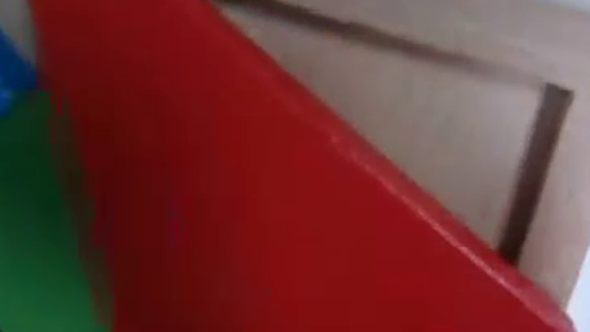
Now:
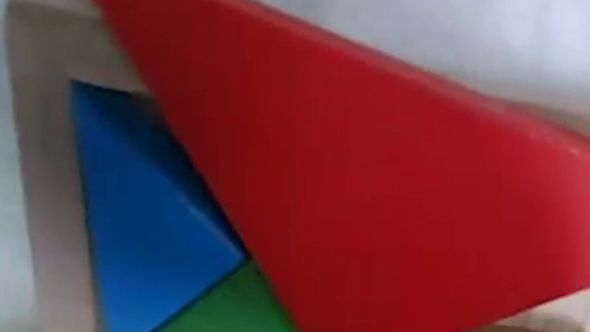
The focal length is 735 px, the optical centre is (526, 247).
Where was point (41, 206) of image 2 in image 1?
out of view
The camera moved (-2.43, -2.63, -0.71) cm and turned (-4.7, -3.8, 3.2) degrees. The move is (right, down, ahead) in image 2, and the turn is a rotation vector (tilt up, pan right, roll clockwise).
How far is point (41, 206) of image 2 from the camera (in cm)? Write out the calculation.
Match in image 1: out of view, so can't triangulate
Estimated depth ≈ 11.1 cm
